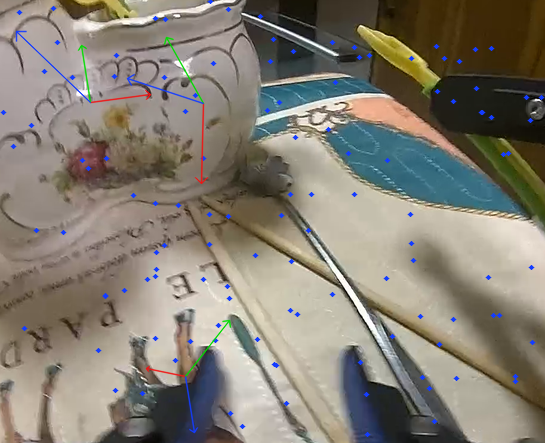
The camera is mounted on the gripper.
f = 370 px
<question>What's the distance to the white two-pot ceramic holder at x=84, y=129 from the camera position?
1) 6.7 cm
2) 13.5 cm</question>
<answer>2</answer>
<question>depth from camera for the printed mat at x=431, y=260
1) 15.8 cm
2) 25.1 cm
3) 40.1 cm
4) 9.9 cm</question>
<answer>1</answer>
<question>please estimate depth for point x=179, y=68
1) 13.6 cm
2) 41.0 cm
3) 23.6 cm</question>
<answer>1</answer>
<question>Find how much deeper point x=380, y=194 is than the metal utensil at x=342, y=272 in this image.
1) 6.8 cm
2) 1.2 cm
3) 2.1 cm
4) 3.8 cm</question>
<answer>4</answer>
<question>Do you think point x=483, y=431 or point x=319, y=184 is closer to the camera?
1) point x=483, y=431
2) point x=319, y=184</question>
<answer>1</answer>
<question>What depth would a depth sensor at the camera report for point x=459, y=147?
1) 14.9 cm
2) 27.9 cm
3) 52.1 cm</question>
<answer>3</answer>
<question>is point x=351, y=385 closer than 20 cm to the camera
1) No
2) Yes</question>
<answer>2</answer>
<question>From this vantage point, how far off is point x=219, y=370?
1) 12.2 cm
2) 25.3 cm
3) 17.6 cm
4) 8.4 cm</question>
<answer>1</answer>
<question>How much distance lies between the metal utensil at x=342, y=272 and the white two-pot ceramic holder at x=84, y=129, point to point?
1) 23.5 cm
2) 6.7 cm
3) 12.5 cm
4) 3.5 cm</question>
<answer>3</answer>
